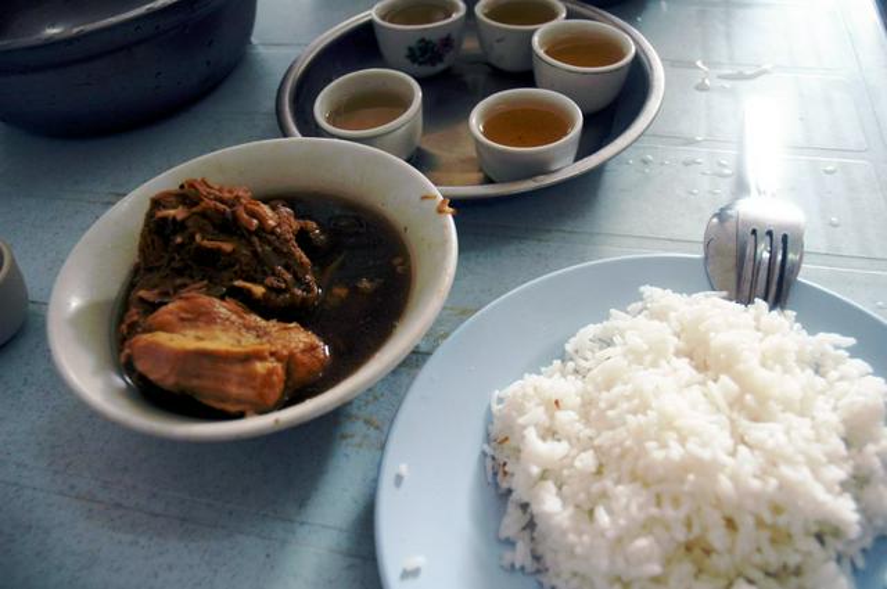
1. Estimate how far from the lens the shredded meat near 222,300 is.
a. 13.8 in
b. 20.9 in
a.
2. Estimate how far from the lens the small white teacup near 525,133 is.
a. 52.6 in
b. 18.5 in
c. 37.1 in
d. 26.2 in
b.
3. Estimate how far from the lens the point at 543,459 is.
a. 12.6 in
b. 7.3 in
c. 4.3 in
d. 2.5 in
a.
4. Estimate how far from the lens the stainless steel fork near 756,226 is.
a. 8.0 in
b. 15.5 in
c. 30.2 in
b.
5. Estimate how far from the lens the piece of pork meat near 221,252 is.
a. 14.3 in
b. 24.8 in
a.
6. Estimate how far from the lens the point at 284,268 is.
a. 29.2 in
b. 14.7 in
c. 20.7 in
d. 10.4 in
b.
